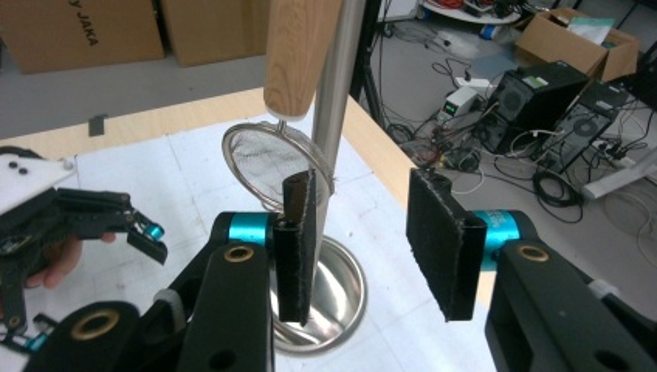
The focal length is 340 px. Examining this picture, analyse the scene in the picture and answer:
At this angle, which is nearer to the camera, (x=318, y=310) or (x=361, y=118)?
(x=318, y=310)

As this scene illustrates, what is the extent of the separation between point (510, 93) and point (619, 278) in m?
0.838

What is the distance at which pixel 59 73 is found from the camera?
1.600 metres

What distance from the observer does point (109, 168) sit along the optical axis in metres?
0.462

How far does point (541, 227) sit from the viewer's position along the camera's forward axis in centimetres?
138.4

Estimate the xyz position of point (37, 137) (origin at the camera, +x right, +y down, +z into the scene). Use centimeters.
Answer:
(-43.5, -7.5, 50.2)

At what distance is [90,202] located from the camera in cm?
28.4

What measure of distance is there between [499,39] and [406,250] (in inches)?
109.09

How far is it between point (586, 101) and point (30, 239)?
1811 millimetres

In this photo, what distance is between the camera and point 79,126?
528 millimetres

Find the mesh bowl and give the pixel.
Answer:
[273,165]

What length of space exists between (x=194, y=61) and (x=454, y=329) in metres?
1.833

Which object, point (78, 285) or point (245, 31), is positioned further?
point (245, 31)

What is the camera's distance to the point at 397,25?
8.185 ft

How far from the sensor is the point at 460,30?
2.604 meters

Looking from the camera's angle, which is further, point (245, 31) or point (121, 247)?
point (245, 31)

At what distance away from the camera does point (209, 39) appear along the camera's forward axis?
5.685ft

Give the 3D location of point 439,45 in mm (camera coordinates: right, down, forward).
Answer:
(794, -999, 2371)
